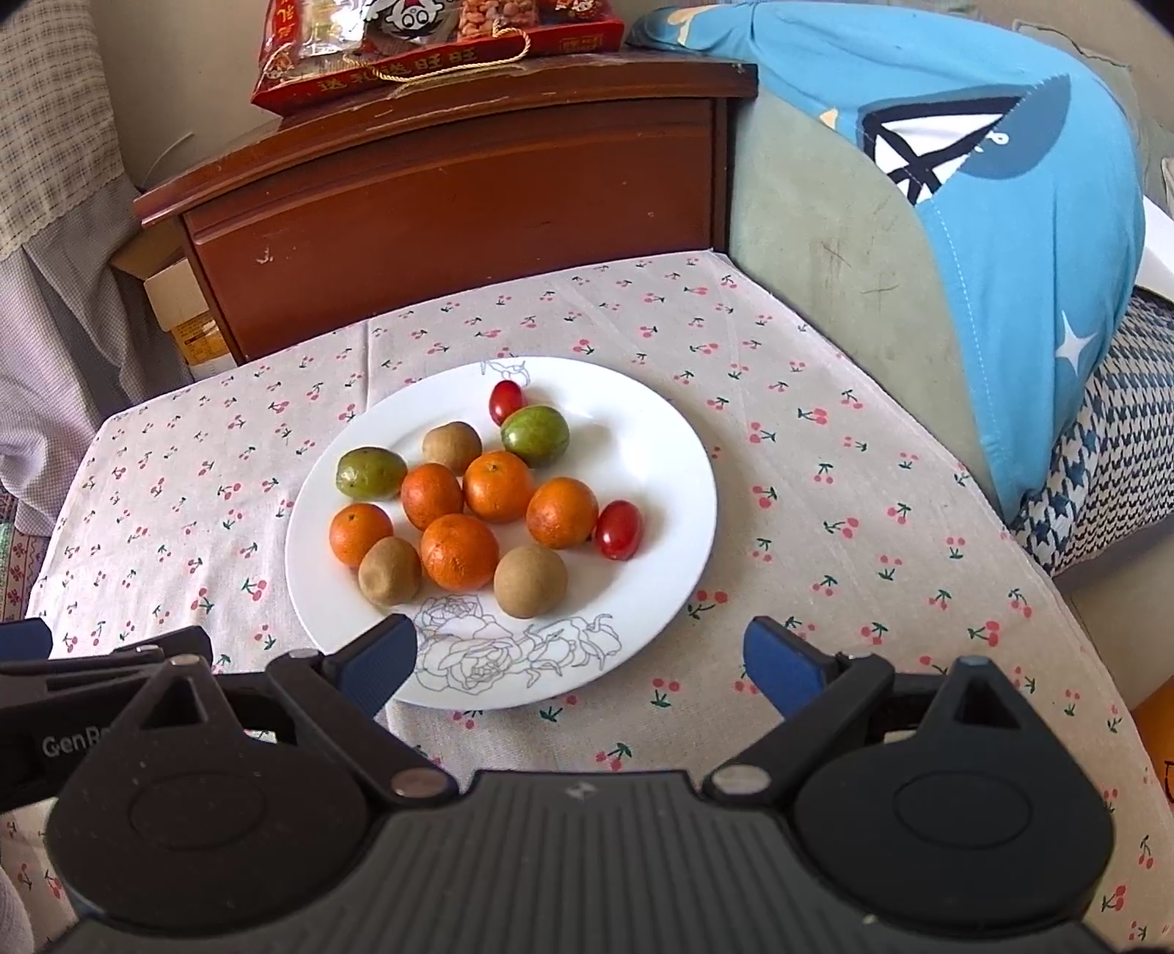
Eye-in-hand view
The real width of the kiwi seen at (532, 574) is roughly 0.03 m.
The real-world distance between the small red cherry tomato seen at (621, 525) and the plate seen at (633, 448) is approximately 0.06 m.
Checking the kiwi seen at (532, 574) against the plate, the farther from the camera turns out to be the plate.
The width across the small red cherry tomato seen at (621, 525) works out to 0.02 m.
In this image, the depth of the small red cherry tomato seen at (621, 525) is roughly 0.22 m.
